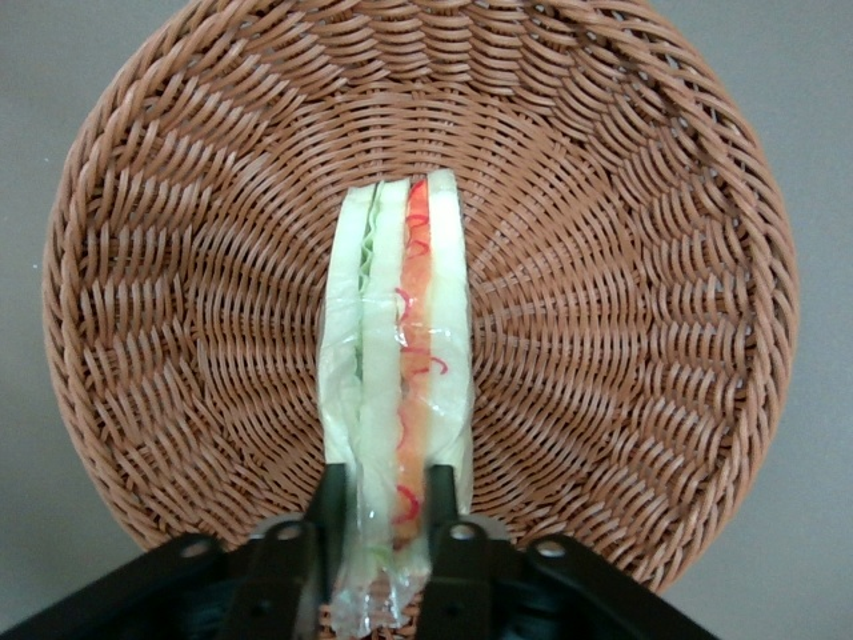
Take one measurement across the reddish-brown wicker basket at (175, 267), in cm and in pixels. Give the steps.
Physical size ≈ 28.6 cm
Edges: (47, 244), (798, 308)
Apparent size = √((798 − 47)² + (308 − 244)²) = 754 px
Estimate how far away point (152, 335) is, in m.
0.237
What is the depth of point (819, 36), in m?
0.223
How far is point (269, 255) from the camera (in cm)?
24.0
